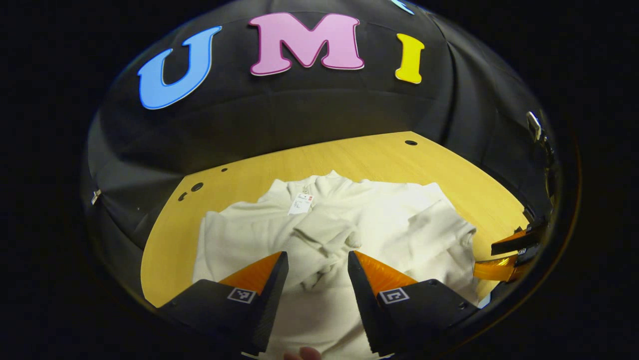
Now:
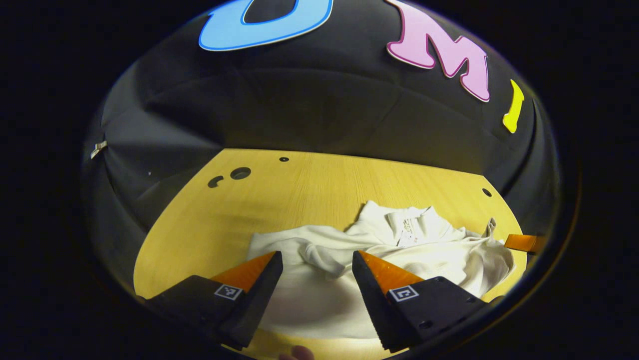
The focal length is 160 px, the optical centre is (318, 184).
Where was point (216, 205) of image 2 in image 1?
[184, 210]
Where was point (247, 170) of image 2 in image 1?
[201, 184]
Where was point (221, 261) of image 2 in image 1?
[188, 238]
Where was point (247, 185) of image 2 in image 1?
[202, 193]
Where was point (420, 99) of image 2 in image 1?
[295, 93]
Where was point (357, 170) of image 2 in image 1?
[273, 162]
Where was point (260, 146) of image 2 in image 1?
[207, 167]
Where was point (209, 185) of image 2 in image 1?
[179, 200]
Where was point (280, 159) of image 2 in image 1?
[222, 170]
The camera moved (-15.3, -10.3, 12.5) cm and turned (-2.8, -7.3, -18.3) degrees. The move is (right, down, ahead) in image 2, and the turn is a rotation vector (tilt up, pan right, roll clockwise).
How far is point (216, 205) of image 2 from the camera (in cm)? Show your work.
In image 1: (184, 210)
Lens distortion: too large to triangulate
Depth ≈ 28.5 cm
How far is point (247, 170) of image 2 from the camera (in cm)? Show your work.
In image 1: (201, 184)
Lens distortion: too large to triangulate
Depth ≈ 39.4 cm
